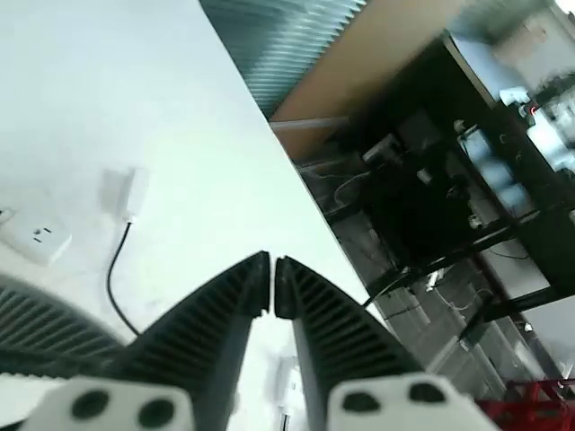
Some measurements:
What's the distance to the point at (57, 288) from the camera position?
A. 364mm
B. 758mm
A
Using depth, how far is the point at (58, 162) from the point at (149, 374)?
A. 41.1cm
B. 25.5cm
A
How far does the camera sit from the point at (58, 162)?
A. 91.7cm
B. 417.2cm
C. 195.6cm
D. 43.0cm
D
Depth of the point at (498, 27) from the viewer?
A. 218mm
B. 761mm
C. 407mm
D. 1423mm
D
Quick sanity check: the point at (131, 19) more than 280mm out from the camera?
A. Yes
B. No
A
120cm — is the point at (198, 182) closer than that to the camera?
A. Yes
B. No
A
